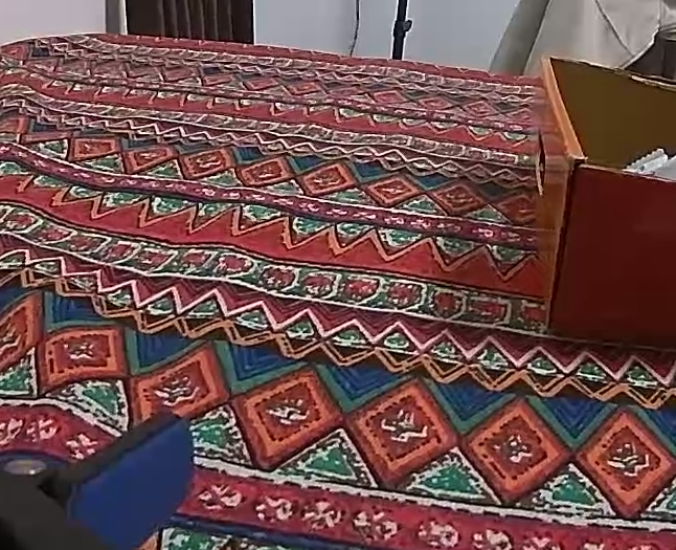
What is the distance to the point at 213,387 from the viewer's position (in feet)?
0.82

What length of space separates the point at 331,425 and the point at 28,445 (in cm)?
9.1

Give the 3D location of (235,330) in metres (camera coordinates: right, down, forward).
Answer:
(-0.037, 0.020, 0.280)

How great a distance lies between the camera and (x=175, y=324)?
284 mm

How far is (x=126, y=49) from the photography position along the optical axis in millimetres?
718

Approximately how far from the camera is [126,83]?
0.60m

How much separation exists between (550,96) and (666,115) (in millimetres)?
148

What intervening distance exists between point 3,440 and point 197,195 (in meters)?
0.20

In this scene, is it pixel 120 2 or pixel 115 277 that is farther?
pixel 120 2

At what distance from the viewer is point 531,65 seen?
1185 mm

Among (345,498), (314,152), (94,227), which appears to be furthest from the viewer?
(314,152)

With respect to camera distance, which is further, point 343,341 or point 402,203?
point 402,203

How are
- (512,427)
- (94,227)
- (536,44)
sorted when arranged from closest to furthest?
(512,427)
(94,227)
(536,44)

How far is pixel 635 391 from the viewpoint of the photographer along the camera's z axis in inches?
10.20

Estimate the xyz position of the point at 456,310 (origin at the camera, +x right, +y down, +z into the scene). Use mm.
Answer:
(47, 14, 307)

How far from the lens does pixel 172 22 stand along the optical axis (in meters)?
0.94

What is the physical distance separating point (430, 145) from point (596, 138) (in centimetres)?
10.7

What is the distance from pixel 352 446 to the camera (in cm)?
22.9

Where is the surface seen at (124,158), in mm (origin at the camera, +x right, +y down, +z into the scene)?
(-124, -65, 436)

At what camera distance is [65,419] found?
0.22 meters

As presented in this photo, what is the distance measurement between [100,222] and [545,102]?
0.23 meters

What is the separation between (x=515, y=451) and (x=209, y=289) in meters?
0.14

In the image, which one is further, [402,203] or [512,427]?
[402,203]
